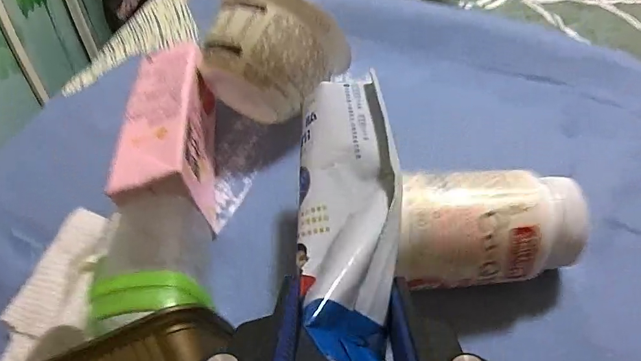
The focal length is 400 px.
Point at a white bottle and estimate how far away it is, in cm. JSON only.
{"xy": [490, 226], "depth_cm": 13.7}
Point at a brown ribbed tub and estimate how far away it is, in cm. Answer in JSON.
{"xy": [133, 350], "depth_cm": 9.7}
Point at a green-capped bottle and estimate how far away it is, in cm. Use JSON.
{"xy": [153, 266], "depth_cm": 13.3}
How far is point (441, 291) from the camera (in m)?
0.169
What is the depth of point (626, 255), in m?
0.165
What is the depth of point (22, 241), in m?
0.206
